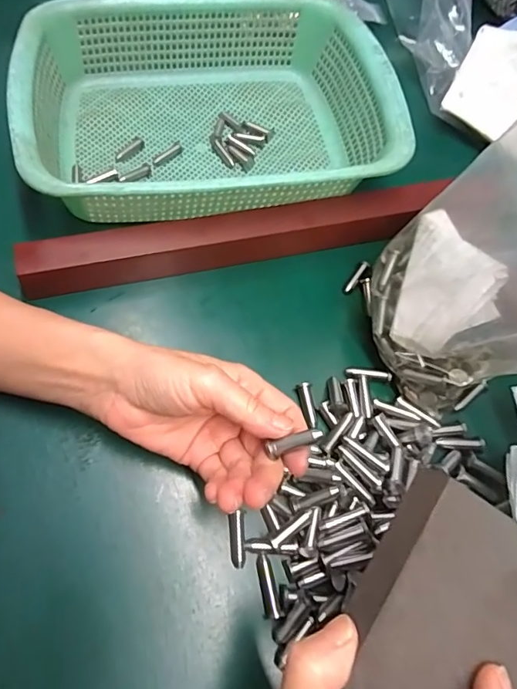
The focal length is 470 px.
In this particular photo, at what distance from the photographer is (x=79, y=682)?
0.847 feet

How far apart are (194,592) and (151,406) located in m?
0.110

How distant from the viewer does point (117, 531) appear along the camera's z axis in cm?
28.5

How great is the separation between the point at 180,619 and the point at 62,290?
8.65 inches

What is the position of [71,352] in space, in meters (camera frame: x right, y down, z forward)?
(-0.112, 0.004, 0.265)

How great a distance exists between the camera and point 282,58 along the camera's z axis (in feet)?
1.437

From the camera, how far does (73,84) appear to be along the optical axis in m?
0.385

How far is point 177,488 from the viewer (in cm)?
30.3

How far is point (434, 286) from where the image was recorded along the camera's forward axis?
1.010ft

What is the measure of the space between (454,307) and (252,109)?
0.905ft

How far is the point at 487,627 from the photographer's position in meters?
0.220

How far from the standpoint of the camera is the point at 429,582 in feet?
0.710

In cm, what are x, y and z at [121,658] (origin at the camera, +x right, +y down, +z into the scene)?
(-7.6, 16.3, 26.8)

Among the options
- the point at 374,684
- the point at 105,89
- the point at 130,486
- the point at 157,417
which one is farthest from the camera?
the point at 105,89

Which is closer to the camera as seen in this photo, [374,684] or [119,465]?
[374,684]

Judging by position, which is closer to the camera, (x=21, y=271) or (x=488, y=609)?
(x=488, y=609)

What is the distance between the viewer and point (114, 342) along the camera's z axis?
0.873ft

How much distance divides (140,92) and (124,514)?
1.210 ft

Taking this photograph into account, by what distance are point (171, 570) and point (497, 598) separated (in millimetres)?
162

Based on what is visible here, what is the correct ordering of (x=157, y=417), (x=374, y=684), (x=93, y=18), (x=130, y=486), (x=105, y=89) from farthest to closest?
(x=105, y=89) → (x=93, y=18) → (x=130, y=486) → (x=157, y=417) → (x=374, y=684)

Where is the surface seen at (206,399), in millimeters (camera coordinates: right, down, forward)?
(-30, 27, 251)

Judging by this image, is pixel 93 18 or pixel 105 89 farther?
pixel 105 89

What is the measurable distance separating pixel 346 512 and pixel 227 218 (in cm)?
21.0
